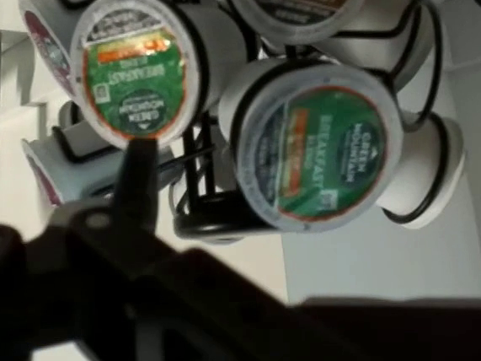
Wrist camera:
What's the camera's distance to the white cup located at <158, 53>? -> Around 18.8 centimetres.
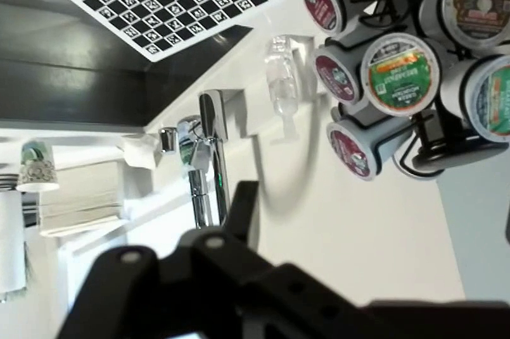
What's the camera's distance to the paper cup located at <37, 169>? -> Around 105.2 centimetres.
